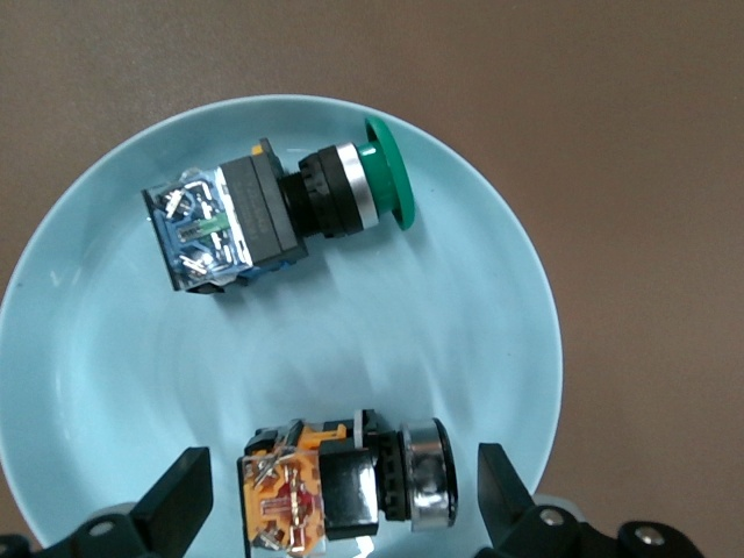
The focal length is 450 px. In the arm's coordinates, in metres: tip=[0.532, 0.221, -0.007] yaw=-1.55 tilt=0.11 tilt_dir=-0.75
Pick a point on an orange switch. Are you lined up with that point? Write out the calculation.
Orange switch: at (337, 487)
Where the gripper would land: (347, 454)
Offset right in the image ≈ -0.003 m
Offset up in the image ≈ -0.001 m
Image right, in the arm's axes = (cos(yaw), sin(yaw)) = (cos(-1.55), sin(-1.55)) = (0.021, -1.000)
Image up, in the arm's axes = (-sin(yaw), cos(yaw)) = (1.000, 0.021)
Move = offset right × image right + offset up × image up = -0.003 × (0.021, -1.000) + (-0.001) × (1.000, 0.021) = (-0.001, 0.003) m
New position = tip + move = (0.532, 0.221) + (-0.001, 0.003) = (0.531, 0.224) m
Distance to move = √((-0.001)² + 0.003²) = 0.003 m
Lined up (within 0.02 m)? 0.003 < 0.02, so yes
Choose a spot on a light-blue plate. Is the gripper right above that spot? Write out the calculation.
Light-blue plate: at (105, 384)
Where the gripper would land: (347, 454)
Offset right in the image ≈ -0.084 m
Offset up in the image ≈ 0.029 m
Image right, in the arm's axes = (cos(yaw), sin(yaw)) = (cos(-1.55), sin(-1.55)) = (0.021, -1.000)
Image up, in the arm's axes = (-sin(yaw), cos(yaw)) = (1.000, 0.021)
Move = offset right × image right + offset up × image up = -0.084 × (0.021, -1.000) + 0.029 × (1.000, 0.021) = (0.027, 0.085) m
New position = tip + move = (0.532, 0.221) + (0.027, 0.085) = (0.559, 0.306) m
Distance to move = √(0.027² + 0.085²) = 0.089 m
Lined up (within 0.02 m)? 0.089 ≥ 0.02, so no
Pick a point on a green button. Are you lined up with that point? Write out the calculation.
Green button: at (267, 215)
Where the gripper would land: (347, 454)
Offset right in the image ≈ -0.022 m
Offset up in the image ≈ 0.083 m
Image right, in the arm's axes = (cos(yaw), sin(yaw)) = (cos(-1.55), sin(-1.55)) = (0.021, -1.000)
Image up, in the arm's axes = (-sin(yaw), cos(yaw)) = (1.000, 0.021)
Move = offset right × image right + offset up × image up = -0.022 × (0.021, -1.000) + 0.083 × (1.000, 0.021) = (0.083, 0.024) m
New position = tip + move = (0.532, 0.221) + (0.083, 0.024) = (0.615, 0.245) m
Distance to move = √(0.083² + 0.024²) = 0.086 m
Lined up (within 0.02 m)? 0.086 ≥ 0.02, so no
